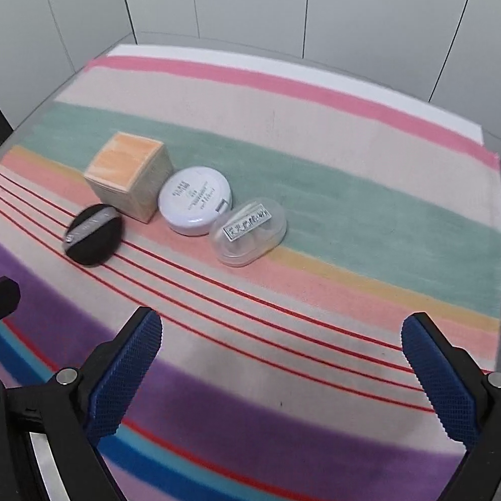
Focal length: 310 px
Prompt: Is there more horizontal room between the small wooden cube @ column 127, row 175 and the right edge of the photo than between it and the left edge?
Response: yes

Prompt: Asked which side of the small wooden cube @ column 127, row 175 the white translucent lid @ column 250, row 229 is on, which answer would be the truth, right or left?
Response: right

